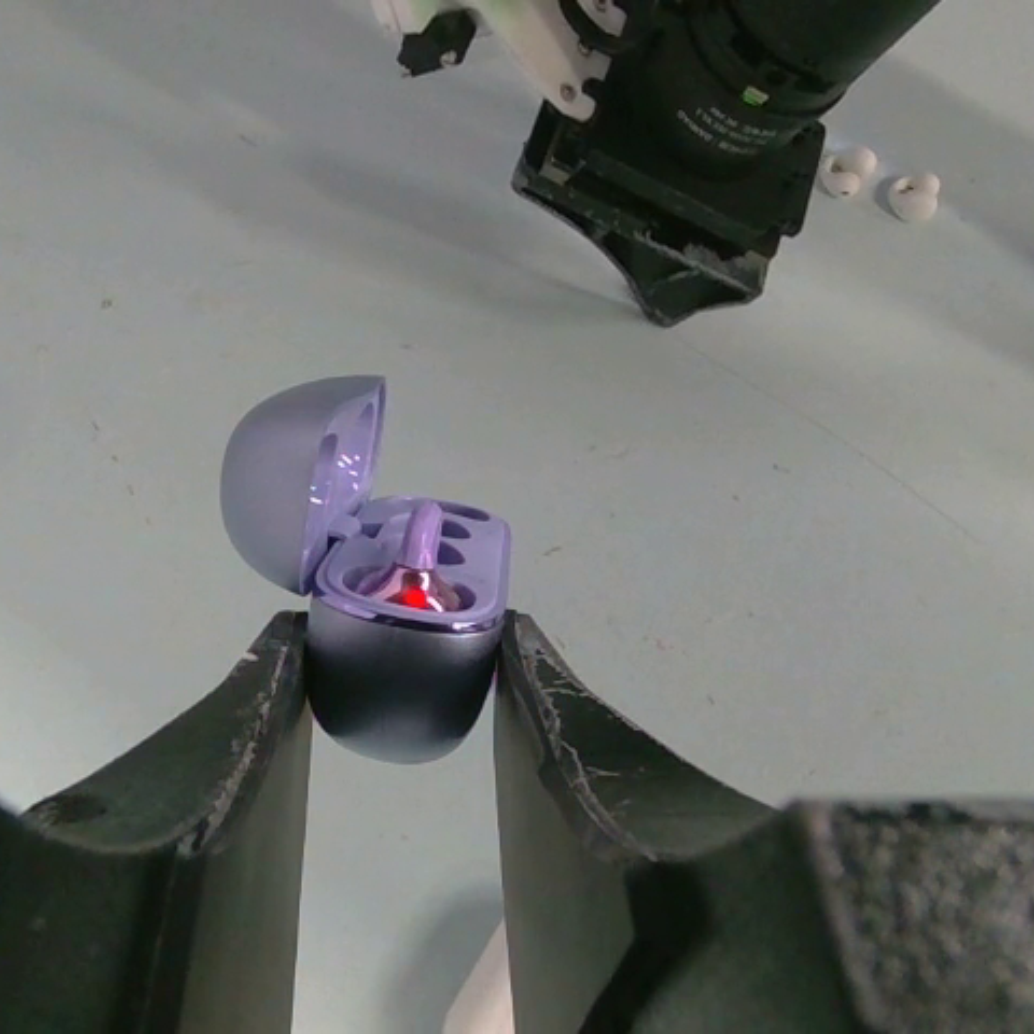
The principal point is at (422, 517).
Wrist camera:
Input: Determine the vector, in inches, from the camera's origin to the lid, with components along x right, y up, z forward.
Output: (-0.7, 0.2, 5.0)
